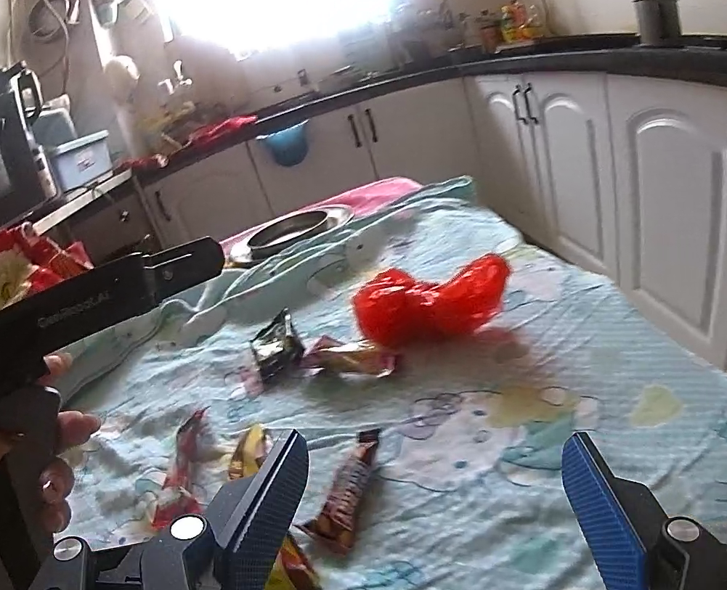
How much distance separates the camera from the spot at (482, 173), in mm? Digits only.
1677
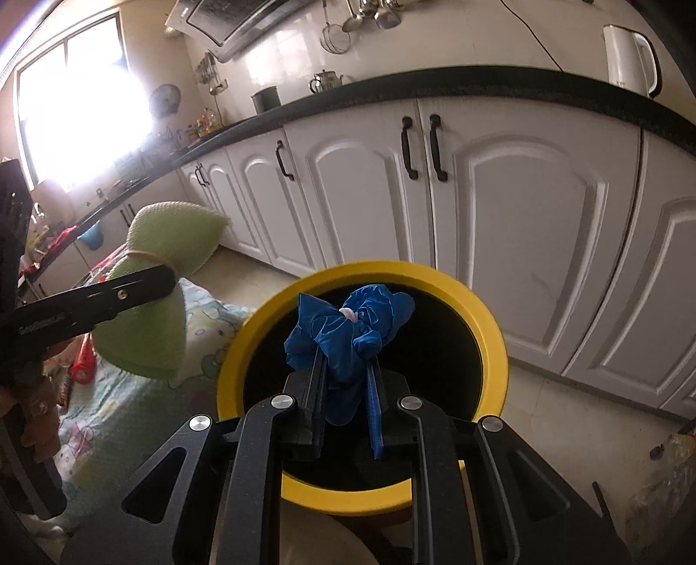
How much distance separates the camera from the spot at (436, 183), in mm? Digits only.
459
